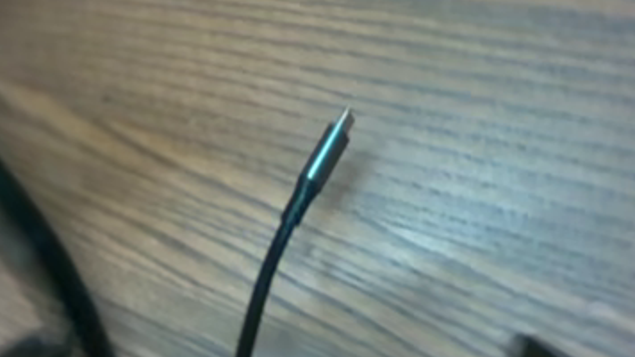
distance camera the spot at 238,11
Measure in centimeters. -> 26.9 centimeters
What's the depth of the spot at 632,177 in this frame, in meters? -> 0.228 meters
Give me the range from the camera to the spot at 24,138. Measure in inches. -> 10.8 inches
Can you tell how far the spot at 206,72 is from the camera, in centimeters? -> 26.6 centimeters
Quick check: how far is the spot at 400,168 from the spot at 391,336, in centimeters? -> 6.7 centimeters
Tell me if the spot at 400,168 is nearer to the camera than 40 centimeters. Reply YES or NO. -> YES
